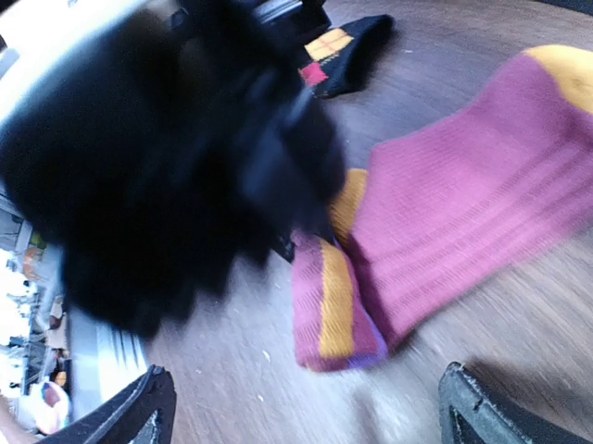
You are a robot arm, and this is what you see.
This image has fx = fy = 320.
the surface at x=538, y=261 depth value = 8.7 centimetres.
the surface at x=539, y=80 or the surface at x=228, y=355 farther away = The surface at x=228, y=355.
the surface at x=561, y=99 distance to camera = 8.5 centimetres.
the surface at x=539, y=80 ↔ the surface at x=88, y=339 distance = 57.8 centimetres.
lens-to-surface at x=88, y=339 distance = 39.1 centimetres.
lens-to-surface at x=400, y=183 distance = 12.2 centimetres.
